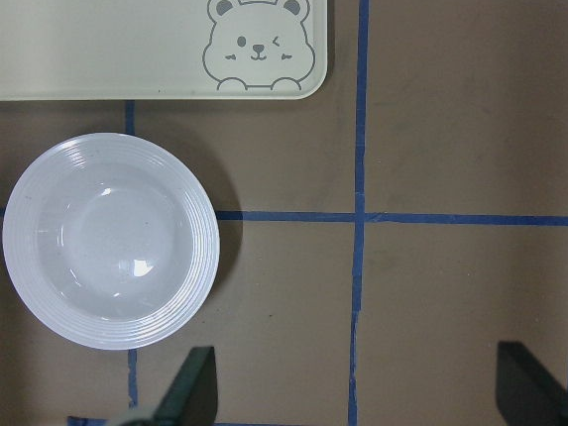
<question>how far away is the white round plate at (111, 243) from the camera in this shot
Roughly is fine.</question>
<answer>The white round plate sits about 49 cm away.</answer>
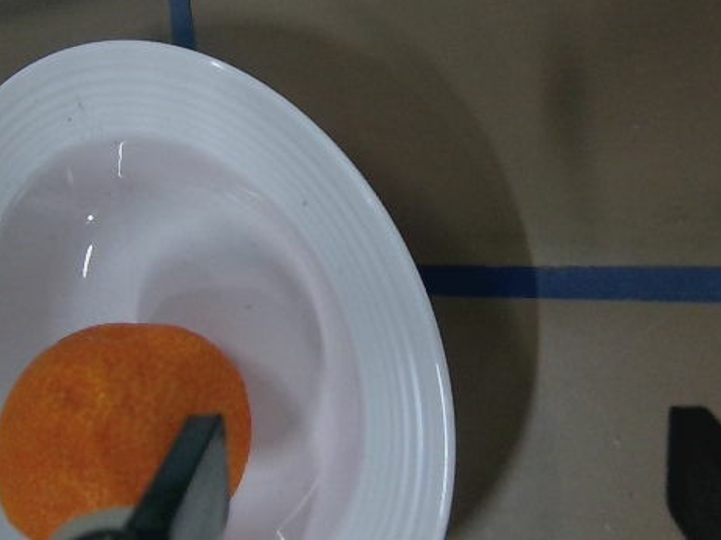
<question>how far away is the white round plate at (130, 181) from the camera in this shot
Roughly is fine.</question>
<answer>The white round plate sits about 25 cm away.</answer>
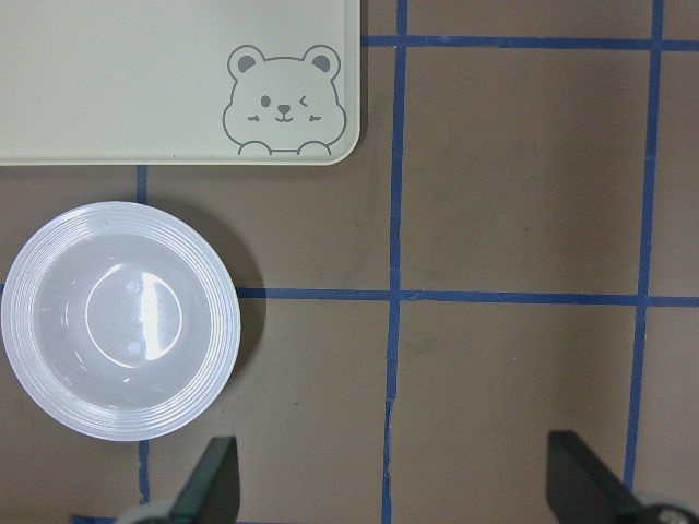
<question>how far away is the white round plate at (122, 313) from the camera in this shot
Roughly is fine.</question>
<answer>The white round plate sits about 49 cm away.</answer>
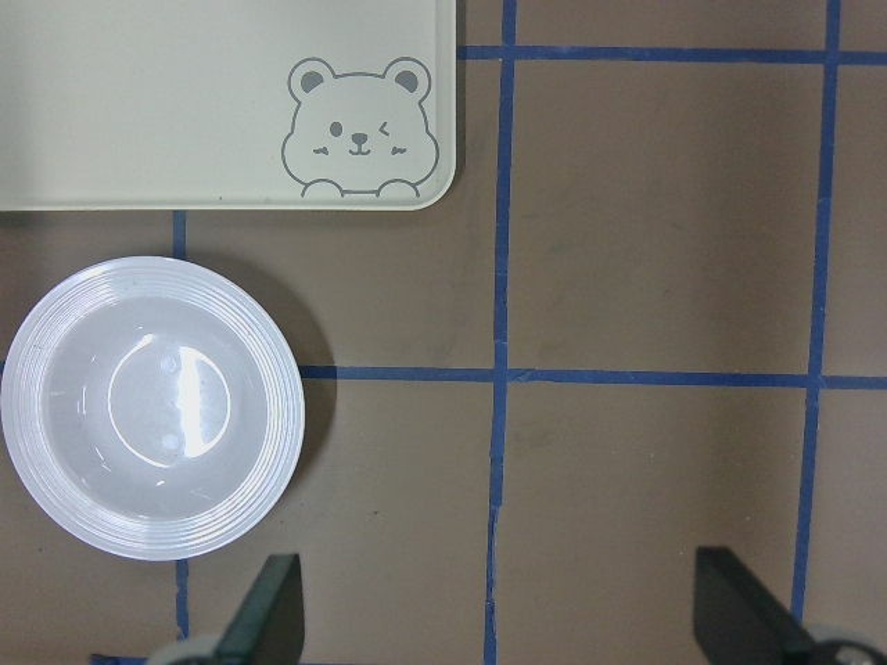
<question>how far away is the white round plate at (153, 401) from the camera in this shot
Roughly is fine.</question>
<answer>The white round plate sits about 49 cm away.</answer>
